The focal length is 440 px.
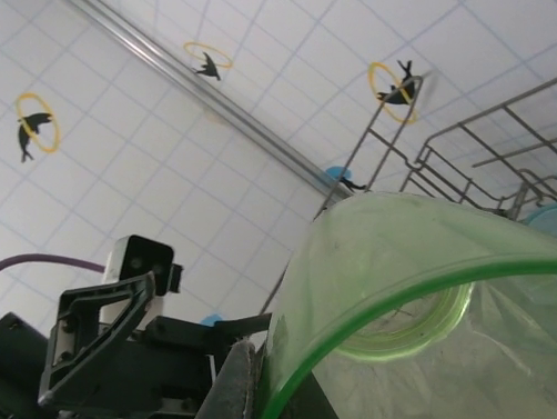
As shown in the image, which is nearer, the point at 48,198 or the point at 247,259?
the point at 48,198

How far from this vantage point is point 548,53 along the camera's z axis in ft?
1.337

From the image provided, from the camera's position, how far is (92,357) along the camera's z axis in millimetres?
220

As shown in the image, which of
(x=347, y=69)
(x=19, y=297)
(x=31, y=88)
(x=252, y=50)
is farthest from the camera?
(x=31, y=88)

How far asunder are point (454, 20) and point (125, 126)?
58.7 centimetres

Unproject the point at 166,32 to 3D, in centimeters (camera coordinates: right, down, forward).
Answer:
(-19.6, -30.9, 74.6)

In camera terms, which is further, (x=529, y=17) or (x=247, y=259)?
(x=247, y=259)

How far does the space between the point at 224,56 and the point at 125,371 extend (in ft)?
1.880

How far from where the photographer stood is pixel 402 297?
0.064 meters

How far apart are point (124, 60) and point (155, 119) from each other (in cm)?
12.7

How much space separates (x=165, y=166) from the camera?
81.2 cm

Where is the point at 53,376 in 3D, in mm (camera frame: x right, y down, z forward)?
(-120, 89, 224)

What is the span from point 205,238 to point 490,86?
0.539 metres

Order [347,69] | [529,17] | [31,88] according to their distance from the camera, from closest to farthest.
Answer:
[529,17]
[347,69]
[31,88]

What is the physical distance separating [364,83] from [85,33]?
1.779ft

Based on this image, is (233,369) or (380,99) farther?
(380,99)

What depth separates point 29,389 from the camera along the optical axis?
29.7 cm

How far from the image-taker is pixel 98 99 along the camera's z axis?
78.5cm

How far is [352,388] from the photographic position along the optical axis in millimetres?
140

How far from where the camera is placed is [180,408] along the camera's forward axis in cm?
28.3

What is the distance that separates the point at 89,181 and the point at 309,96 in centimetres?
41.8

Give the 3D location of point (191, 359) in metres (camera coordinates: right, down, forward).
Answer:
(-0.063, 0.109, 0.312)

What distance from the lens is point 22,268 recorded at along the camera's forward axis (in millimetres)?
710
